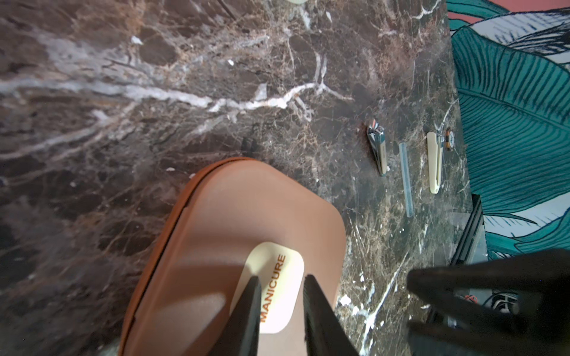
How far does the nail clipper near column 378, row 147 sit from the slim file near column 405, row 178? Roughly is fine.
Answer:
84 mm
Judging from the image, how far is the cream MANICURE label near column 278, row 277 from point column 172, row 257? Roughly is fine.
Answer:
54 mm
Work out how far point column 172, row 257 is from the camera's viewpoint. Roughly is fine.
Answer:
76 mm
